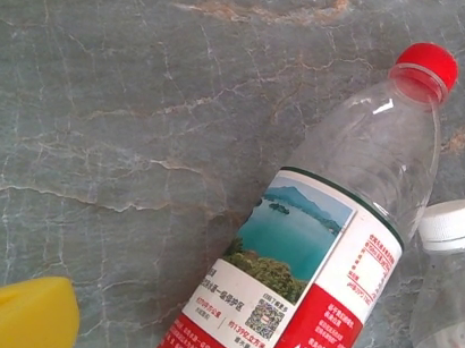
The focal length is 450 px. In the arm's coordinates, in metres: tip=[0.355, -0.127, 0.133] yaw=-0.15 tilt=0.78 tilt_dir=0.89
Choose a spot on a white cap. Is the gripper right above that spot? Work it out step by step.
White cap: pixel (451, 225)
Spot straight below the gripper: (180, 260)
Gap right in the picture ≈ 0.119 m
Gap up in the picture ≈ 0.014 m
Picture right, in the arm's axes = (cos(yaw), sin(yaw)) = (cos(-0.15), sin(-0.15)) = (0.989, -0.149)
Picture up, in the arm's axes = (-sin(yaw), cos(yaw)) = (0.149, 0.989)
Move = gap right * picture right + gap up * picture up = 0.119 * (0.989, -0.149) + 0.014 * (0.149, 0.989) = (0.120, -0.004) m
New position = tip + move = (0.355, -0.127) + (0.120, -0.004) = (0.475, -0.131) m
Distance to move = sqrt(0.120^2 + (-0.004)^2) = 0.120 m
Lined up (within 0.02 m)? 0.120 >= 0.02, so no
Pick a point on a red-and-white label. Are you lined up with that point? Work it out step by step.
Red-and-white label: pixel (265, 332)
Spot straight below the gripper: (180, 260)
Gap right in the picture ≈ 0.019 m
Gap up in the picture ≈ -0.021 m
Picture right, in the arm's axes = (cos(yaw), sin(yaw)) = (cos(-0.15), sin(-0.15)) = (0.989, -0.149)
Picture up, in the arm's axes = (-sin(yaw), cos(yaw)) = (0.149, 0.989)
Move = gap right * picture right + gap up * picture up = 0.019 * (0.989, -0.149) + (-0.021) * (0.149, 0.989) = (0.016, -0.024) m
New position = tip + move = (0.355, -0.127) + (0.016, -0.024) = (0.371, -0.151) m
Distance to move = sqrt(0.016^2 + (-0.024)^2) = 0.029 m
Lined up (within 0.02 m)? 0.029 >= 0.02, so no
